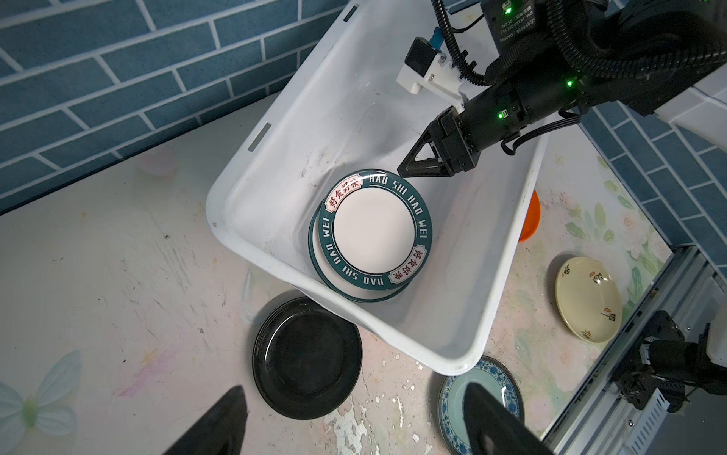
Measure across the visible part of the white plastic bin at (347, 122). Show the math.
Real span ~ 31.4 cm
Opposite edges: (280, 94), (517, 240)
Span in pixels = sqrt((517 - 280)**2 + (240 - 94)**2) = 278 px
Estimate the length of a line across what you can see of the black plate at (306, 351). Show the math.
Real span ~ 14.8 cm
Opposite edges: (258, 334), (352, 389)
Span in pixels = sqrt((352 - 258)**2 + (389 - 334)**2) = 109 px
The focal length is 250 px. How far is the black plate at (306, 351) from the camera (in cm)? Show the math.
Depth = focal length * real span / span in pixels = 250 * 14.8 / 109 = 33.9 cm
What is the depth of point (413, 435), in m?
0.378
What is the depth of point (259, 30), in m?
0.350
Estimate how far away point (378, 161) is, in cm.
44.8
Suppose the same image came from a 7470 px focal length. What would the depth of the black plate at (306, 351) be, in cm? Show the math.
Depth = focal length * real span / span in pixels = 7470 * 14.8 / 109 = 1014.3 cm
